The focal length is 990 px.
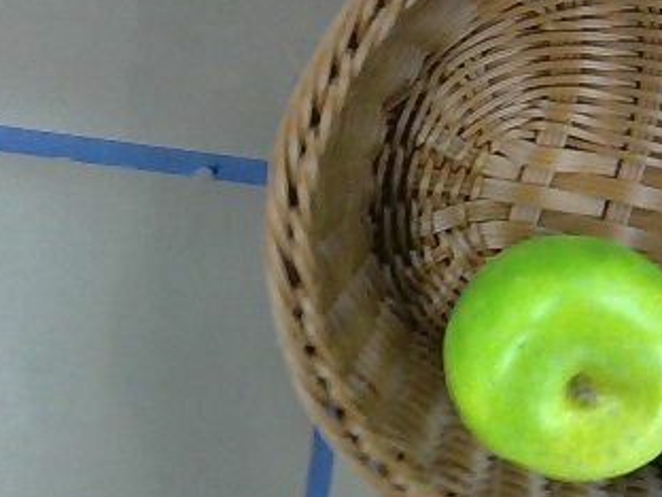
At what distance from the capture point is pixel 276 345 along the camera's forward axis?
389 millimetres

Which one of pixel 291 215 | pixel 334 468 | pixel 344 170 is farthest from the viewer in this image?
pixel 334 468

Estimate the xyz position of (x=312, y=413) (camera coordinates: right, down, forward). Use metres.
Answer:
(-0.006, 0.055, 0.329)

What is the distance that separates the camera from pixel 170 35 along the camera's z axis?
1.211 ft

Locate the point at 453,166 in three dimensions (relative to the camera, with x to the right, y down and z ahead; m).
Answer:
(0.045, -0.030, 0.370)

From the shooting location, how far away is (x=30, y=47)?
36.9 centimetres

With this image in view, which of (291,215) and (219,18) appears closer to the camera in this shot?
(291,215)

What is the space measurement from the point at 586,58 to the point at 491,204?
0.063m

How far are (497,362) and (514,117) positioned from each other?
0.100 m

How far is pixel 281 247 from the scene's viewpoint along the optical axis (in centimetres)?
31.5

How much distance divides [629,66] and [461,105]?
0.204 ft

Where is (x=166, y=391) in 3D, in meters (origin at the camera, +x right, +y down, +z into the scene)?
(-0.066, 0.057, 0.392)

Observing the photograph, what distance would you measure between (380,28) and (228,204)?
10.6cm

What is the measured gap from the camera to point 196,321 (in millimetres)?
387

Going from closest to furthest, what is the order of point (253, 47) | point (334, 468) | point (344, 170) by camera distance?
1. point (344, 170)
2. point (253, 47)
3. point (334, 468)

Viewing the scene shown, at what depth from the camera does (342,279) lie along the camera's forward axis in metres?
0.350

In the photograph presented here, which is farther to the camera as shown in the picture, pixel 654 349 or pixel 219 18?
pixel 219 18

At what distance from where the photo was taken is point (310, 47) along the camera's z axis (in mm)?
371

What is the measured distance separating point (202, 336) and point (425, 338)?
0.287 feet

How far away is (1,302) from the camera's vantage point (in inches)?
15.11

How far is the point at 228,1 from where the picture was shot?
14.49 inches

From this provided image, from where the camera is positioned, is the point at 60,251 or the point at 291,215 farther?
the point at 60,251

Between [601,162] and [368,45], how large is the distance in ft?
0.379
